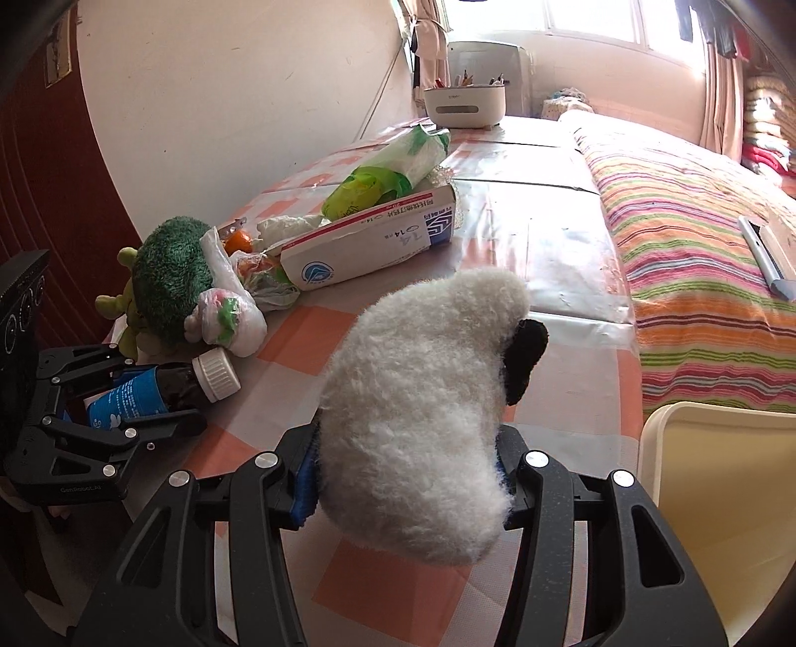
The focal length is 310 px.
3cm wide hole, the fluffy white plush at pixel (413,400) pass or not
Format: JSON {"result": false}
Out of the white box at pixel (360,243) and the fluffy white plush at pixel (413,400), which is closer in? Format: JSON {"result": "fluffy white plush"}
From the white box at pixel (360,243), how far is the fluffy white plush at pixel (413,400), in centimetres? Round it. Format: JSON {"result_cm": 16}
